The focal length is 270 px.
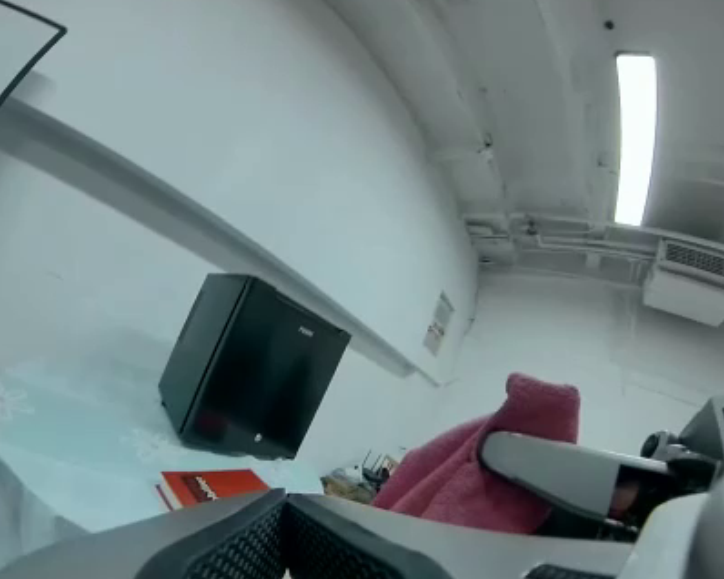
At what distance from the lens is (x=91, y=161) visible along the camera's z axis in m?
0.680

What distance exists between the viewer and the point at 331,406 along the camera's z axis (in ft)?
5.921

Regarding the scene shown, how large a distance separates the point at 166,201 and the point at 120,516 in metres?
1.083

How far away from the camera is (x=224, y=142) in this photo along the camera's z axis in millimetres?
978

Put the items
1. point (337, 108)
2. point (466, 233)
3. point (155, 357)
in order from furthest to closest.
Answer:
point (466, 233), point (337, 108), point (155, 357)

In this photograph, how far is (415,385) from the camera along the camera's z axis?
2.648 meters

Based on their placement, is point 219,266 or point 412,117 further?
point 412,117

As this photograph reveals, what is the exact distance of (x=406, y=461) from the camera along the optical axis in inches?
6.48

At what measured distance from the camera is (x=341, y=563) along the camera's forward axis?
0.184ft

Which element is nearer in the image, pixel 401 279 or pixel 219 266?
pixel 219 266

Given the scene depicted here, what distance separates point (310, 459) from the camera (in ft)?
5.581

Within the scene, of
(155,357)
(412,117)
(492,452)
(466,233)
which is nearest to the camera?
(492,452)

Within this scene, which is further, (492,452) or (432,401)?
(432,401)

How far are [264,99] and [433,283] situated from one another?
6.120 feet

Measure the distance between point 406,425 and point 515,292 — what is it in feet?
6.326

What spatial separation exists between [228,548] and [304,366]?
71.7 cm

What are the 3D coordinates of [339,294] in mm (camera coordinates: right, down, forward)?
(-125, 23, 1558)

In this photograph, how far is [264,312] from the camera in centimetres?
63.0

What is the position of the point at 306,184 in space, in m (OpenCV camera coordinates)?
(-0.249, -0.513, 1.316)

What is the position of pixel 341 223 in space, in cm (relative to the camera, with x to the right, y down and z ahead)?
(-10.5, -36.1, 151.8)

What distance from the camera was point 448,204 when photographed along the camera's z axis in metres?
2.556

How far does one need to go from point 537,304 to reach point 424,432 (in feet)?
6.123

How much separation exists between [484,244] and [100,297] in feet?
10.811
